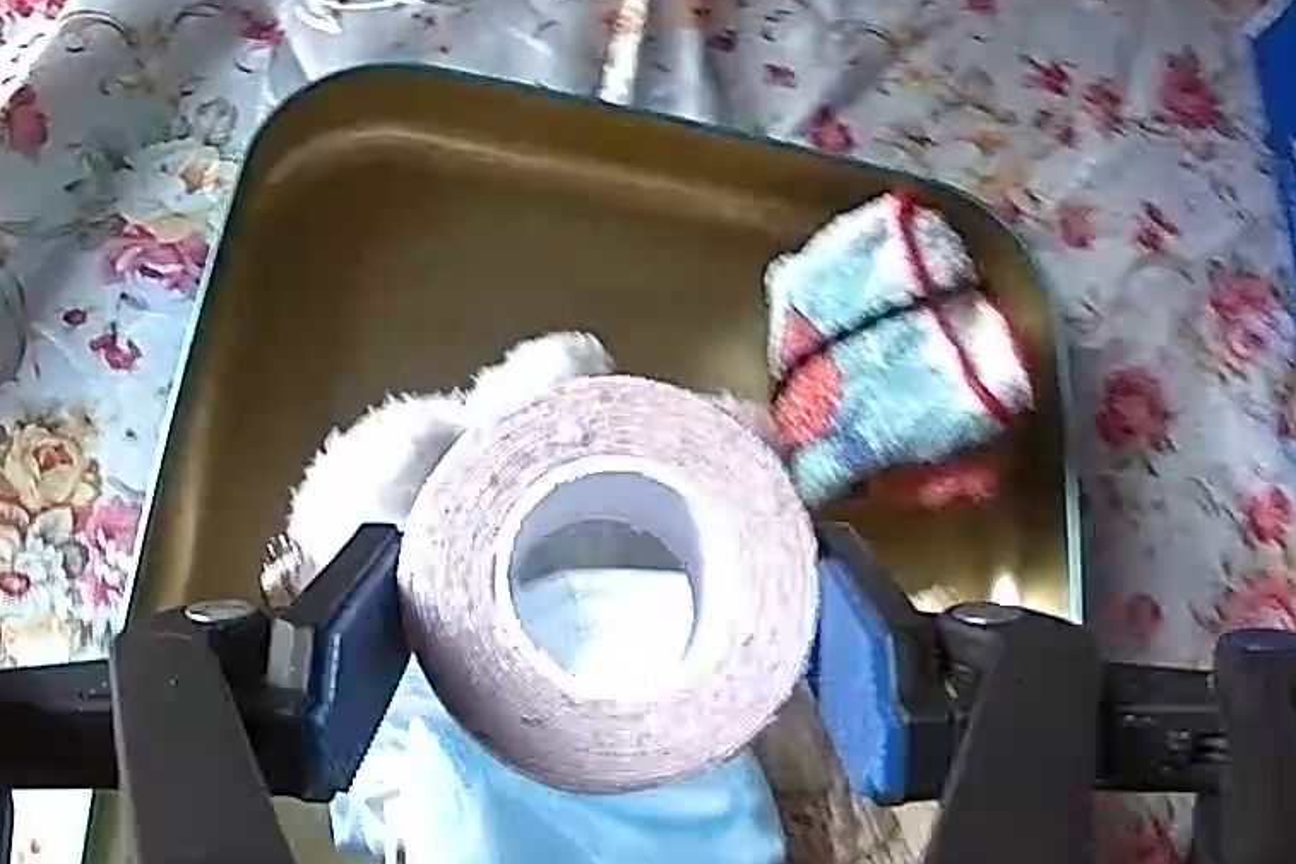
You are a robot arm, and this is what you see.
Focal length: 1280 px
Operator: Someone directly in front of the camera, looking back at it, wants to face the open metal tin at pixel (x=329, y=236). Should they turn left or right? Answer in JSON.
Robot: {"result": "right"}
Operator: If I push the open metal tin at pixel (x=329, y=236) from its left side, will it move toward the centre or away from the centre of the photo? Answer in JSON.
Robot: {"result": "toward the centre"}
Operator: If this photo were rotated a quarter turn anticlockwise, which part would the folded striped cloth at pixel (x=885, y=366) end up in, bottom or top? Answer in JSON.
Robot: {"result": "top"}
